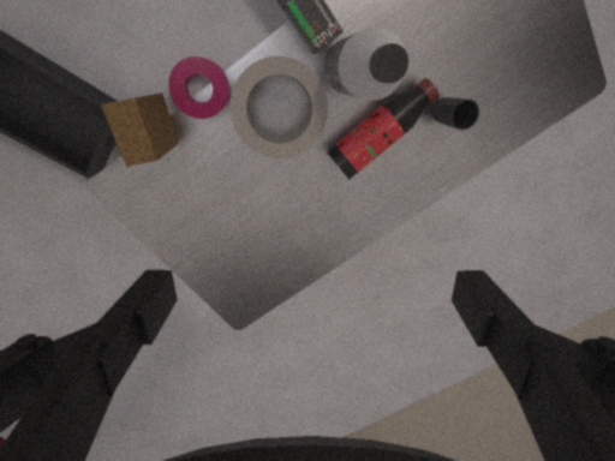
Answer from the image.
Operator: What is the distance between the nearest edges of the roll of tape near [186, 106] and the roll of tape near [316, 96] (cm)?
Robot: 0.6
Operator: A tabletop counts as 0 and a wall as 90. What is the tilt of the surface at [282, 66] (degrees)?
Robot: 0
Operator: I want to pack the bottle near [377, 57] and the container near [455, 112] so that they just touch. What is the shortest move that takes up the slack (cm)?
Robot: 9.2
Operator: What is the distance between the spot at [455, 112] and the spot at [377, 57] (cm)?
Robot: 23.5
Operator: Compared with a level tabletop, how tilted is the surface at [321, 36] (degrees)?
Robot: 0
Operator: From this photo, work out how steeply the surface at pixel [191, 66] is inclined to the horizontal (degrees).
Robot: 0
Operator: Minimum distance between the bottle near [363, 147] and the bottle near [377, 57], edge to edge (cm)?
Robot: 2.7
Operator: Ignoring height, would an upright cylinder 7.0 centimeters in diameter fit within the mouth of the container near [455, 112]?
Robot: no
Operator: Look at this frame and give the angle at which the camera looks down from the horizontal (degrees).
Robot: 65
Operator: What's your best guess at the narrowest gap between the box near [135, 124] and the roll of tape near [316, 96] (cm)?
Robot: 7.8
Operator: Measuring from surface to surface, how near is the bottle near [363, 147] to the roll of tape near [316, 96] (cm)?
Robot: 2.5
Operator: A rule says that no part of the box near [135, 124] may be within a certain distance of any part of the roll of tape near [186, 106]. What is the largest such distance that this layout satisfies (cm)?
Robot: 1.3
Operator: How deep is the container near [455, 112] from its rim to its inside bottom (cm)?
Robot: 5.3
